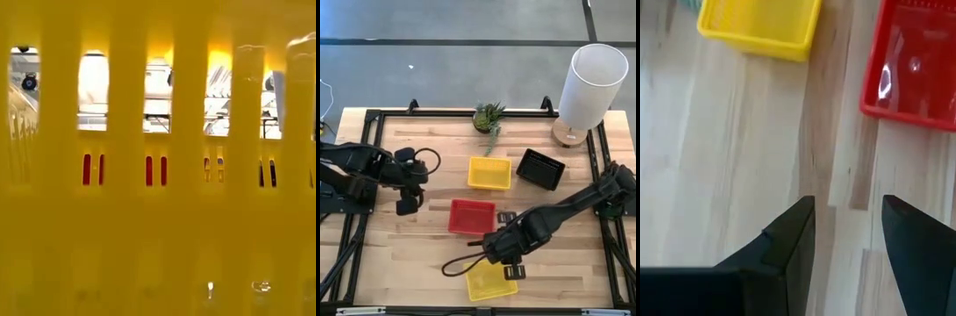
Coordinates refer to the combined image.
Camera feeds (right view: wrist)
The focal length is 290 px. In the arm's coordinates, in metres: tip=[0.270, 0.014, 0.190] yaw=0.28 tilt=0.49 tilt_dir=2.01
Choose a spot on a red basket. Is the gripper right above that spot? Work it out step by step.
Red basket: at (939, 61)
Going straight down, the gripper lands at: (852, 202)
Error right in the image ~ 0.101 m
Error up in the image ~ 0.158 m
Image right, in the arm's axes = (cos(yaw), sin(yaw)) = (cos(0.28), sin(0.28)) = (0.961, 0.276)
Image up, in the arm's axes = (-sin(yaw), cos(yaw)) = (-0.276, 0.961)
Move = error right * image right + error up * image up = 0.101 * (0.961, 0.276) + 0.158 * (-0.276, 0.961) = (0.053, 0.180) m
Target = tip + move = (0.270, 0.014) + (0.053, 0.180) = (0.323, 0.194) m
Distance to move = sqrt(0.053**2 + 0.180**2) = 0.188 m
Lined up (within 0.02 m)? 0.188 >= 0.02, so no
